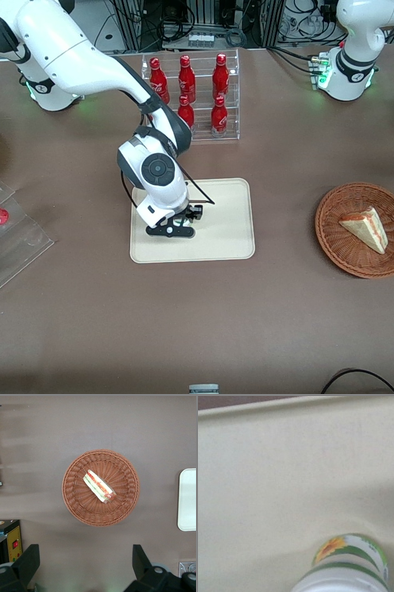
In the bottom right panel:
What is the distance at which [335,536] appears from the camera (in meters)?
0.202

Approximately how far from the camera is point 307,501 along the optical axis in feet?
0.683

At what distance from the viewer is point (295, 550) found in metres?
0.215

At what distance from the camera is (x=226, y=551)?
0.749 ft

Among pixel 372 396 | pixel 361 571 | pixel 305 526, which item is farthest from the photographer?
pixel 305 526

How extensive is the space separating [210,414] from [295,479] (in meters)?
0.068

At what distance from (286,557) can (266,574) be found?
0.019m

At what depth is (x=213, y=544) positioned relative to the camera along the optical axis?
0.754 ft

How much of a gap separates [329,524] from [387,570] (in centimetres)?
5.0

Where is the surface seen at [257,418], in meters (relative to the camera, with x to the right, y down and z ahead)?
(-0.024, -0.049, 0.209)

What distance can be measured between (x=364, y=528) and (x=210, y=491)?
10.8cm

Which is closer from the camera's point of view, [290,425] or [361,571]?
[361,571]

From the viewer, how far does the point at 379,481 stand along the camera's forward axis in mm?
194

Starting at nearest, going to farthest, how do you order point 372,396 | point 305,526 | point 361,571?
point 361,571 → point 372,396 → point 305,526

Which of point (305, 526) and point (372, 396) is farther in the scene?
point (305, 526)

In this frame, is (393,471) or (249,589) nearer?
(393,471)

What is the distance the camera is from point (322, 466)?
203 millimetres

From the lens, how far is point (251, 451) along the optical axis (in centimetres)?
21.3

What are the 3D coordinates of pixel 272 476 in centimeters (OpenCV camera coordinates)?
(-1.5, -1.2, 21.2)

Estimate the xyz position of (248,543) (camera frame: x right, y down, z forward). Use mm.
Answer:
(-32, 34, 223)

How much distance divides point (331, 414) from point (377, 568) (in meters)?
0.101

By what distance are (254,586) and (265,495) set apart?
0.067 metres

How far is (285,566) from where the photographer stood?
21.9 cm
